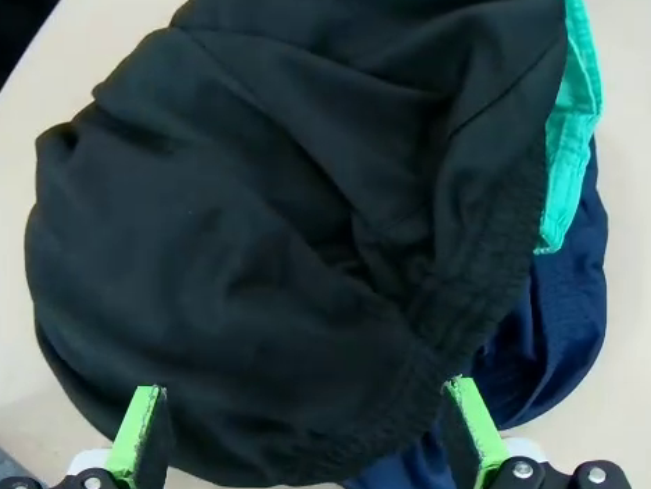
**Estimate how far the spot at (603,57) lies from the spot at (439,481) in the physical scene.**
Just about 30.8 centimeters.

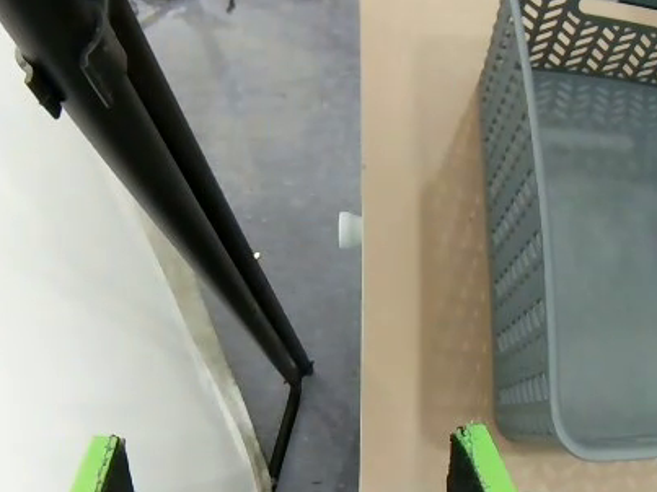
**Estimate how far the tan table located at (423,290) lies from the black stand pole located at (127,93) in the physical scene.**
Just about 24.4 centimeters.

